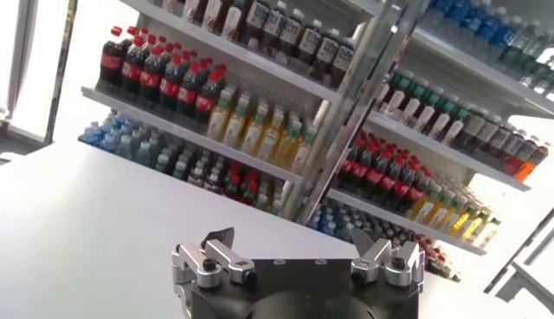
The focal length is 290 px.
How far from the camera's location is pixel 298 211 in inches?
43.86

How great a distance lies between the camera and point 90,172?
0.503 metres

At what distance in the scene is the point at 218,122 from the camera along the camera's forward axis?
1081mm

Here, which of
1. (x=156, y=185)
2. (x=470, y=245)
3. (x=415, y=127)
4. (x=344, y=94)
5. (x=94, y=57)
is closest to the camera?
(x=156, y=185)

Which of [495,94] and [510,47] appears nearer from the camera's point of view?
[510,47]

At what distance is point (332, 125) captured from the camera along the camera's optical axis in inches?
42.08

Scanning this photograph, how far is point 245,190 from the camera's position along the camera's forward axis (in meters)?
1.181

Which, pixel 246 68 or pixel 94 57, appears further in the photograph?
pixel 94 57

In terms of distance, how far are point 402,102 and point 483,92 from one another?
62.0cm

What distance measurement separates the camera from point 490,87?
1276 mm

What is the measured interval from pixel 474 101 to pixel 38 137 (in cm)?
250.0

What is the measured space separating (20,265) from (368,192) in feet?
3.727

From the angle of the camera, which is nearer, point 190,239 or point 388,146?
point 190,239

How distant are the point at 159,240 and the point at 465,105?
124.8 centimetres

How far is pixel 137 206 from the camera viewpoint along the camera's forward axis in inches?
18.87

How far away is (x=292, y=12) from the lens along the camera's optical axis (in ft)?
3.329

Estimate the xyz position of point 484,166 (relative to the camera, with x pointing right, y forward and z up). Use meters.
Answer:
(0.885, 1.217, -0.017)

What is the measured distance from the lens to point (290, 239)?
59.4cm

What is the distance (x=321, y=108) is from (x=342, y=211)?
506mm

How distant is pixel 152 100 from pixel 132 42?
0.215m

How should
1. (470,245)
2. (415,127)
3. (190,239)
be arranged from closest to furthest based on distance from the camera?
(190,239), (415,127), (470,245)

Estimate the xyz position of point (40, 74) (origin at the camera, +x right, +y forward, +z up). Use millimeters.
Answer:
(-1345, 1581, 492)

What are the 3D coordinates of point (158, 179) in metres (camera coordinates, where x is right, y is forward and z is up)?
(-0.246, 0.578, -0.035)
